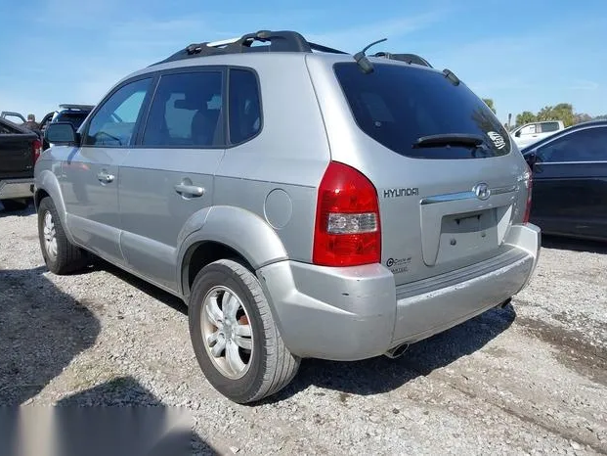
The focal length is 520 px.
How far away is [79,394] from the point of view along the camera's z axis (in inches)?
114

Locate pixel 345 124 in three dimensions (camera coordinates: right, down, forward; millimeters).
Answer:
(191, -470, 2370)

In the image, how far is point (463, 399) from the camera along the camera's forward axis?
9.42 feet

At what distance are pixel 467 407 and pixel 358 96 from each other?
68.4 inches

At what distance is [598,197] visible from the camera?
588 centimetres

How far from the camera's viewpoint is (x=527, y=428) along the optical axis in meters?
2.62

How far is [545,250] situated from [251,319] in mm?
4824

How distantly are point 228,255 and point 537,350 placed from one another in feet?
7.24

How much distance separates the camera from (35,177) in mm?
5067

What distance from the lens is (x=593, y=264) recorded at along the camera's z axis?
5.66 metres

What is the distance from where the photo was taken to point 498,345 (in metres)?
3.59

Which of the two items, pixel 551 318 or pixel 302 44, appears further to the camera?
pixel 551 318

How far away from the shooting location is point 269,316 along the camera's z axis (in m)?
2.51

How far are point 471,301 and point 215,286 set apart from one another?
135cm

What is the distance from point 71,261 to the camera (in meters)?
4.86

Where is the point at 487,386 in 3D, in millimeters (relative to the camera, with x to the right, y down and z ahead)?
(1069, 918, 3027)

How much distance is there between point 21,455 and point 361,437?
62.8 inches

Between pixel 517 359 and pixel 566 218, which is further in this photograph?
pixel 566 218

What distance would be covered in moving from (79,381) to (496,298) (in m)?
2.43

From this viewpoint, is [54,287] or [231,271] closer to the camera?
[231,271]

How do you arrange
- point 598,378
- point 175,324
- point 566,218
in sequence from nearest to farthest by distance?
point 598,378 → point 175,324 → point 566,218

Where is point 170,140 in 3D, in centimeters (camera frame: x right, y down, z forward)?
(-84, -55, 328)

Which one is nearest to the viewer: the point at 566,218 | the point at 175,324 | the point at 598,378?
the point at 598,378
